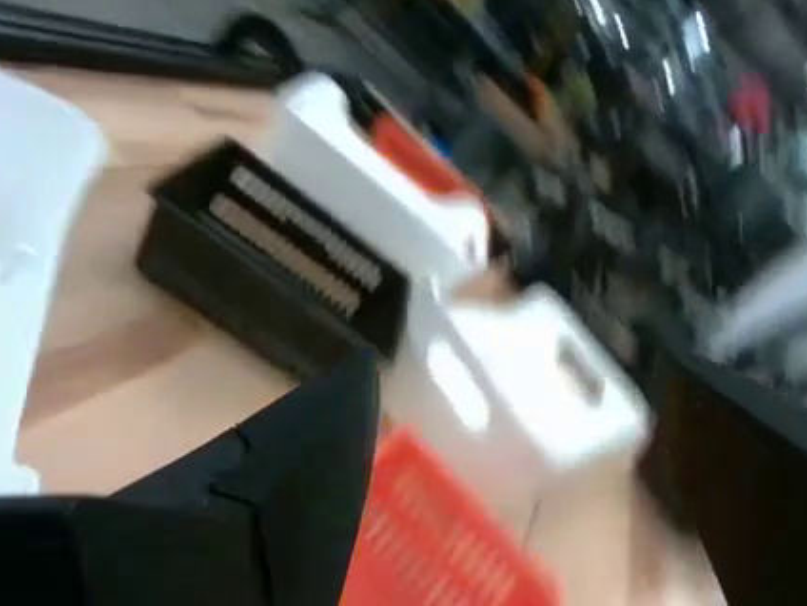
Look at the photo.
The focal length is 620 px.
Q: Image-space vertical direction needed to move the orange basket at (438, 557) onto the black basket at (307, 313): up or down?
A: up
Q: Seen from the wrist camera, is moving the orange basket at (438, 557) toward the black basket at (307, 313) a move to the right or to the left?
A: left
